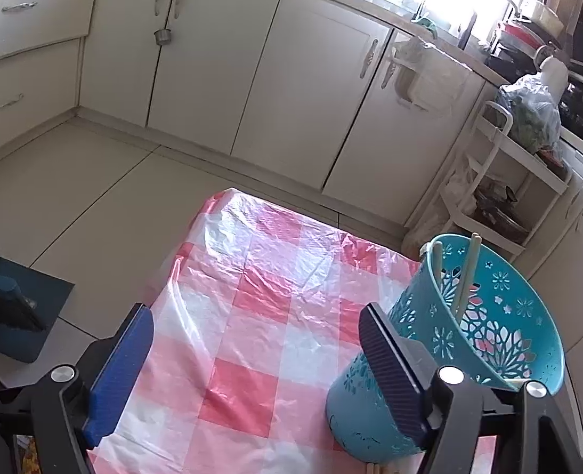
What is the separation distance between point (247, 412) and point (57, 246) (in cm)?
77.3

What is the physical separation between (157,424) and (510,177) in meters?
1.318

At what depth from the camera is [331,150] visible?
113.3 cm

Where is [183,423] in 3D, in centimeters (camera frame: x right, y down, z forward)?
(-7.2, 13.3, 19.5)

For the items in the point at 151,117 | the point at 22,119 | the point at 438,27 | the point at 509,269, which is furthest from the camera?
the point at 438,27

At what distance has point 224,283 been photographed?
30.5cm

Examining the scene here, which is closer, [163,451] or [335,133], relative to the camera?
[163,451]

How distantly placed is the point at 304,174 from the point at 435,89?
572mm

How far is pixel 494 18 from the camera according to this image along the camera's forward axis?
115.2 cm

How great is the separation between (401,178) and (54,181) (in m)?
1.220

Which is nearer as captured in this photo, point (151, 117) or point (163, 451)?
point (163, 451)

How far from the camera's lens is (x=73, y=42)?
884 mm

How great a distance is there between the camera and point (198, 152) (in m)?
1.216

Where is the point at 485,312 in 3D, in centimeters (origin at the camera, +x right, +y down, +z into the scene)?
(16.1, 6.3, 23.1)

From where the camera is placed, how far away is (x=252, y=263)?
1.111 ft

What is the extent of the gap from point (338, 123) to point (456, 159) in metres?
0.442

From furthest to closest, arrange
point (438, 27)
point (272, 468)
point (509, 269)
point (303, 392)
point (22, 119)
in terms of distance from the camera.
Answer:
point (438, 27), point (22, 119), point (303, 392), point (509, 269), point (272, 468)

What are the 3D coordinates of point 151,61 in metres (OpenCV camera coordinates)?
(-0.497, -0.643, 0.993)

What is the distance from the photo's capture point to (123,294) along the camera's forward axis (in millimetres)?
710

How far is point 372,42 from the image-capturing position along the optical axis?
0.889 m

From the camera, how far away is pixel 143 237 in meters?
0.866

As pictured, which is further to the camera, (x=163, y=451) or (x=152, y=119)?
(x=152, y=119)

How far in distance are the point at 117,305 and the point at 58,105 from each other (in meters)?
0.931
